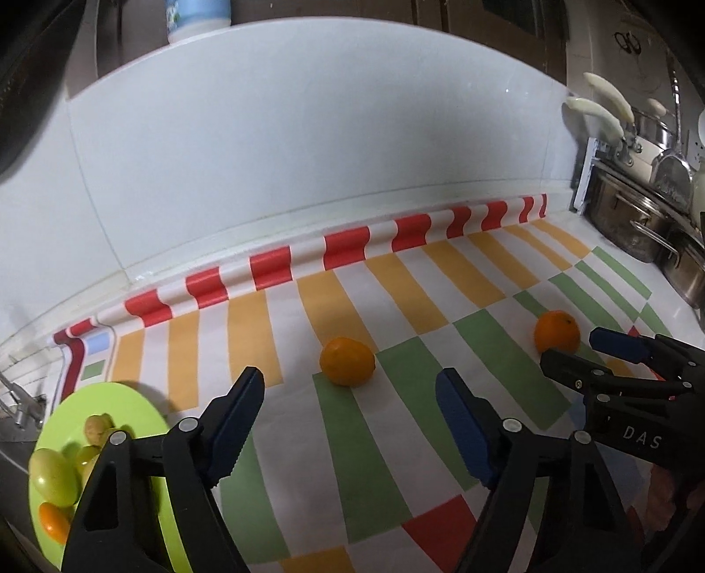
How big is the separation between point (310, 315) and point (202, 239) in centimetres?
12.4

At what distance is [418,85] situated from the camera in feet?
0.637

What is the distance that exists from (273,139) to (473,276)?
0.224 meters

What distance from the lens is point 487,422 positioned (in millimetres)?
70

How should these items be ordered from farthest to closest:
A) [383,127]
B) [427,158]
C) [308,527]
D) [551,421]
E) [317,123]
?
[427,158], [383,127], [317,123], [551,421], [308,527]

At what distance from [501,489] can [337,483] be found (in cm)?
10.8

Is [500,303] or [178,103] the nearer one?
[178,103]

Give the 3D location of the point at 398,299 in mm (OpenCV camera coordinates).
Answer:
(42, 0, 230)

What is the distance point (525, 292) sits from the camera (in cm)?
22.7

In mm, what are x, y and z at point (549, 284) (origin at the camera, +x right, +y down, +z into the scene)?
(216, -17, 235)

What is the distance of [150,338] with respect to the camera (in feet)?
0.688

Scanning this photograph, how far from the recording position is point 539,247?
0.286 m

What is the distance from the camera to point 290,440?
14.6 centimetres

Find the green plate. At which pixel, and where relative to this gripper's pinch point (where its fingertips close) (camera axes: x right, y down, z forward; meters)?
[132,397], offset (-0.160, 0.037, 0.012)

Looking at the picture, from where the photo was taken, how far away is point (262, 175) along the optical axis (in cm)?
20.8

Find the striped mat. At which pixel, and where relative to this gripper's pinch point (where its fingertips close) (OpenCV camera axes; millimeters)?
(353,463), offset (2, 58, 4)

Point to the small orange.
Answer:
[347, 362]

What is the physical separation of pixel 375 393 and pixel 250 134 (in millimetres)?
219

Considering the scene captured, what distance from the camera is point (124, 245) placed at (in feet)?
0.607

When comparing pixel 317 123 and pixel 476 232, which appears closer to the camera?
pixel 317 123
